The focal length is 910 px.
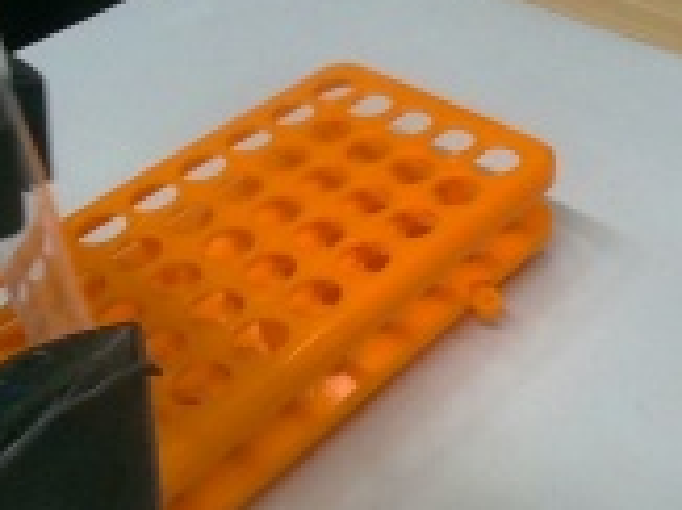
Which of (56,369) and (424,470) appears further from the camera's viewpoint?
(424,470)

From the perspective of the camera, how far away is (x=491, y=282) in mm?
332

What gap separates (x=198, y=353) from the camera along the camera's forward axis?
0.939 ft

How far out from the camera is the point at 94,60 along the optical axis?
551 mm

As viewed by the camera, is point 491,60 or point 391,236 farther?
point 491,60

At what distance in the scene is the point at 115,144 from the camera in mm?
479

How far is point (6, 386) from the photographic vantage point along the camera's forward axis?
78mm

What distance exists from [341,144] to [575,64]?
0.171 meters

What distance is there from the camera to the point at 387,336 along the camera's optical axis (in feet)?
1.028

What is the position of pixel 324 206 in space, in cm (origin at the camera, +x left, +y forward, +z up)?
(0.4, 32.9, 1.7)

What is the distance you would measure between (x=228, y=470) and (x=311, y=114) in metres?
0.157

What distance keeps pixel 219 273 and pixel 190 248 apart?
19mm

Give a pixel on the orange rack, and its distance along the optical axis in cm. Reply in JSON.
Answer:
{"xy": [307, 257], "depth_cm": 31.0}

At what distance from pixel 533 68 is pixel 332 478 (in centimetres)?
26.1

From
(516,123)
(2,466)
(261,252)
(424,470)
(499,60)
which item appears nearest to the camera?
(2,466)

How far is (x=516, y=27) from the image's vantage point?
0.504 m

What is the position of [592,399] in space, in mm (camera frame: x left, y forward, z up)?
(-87, 303, -50)

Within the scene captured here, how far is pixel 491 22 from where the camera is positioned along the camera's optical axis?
20.11 inches
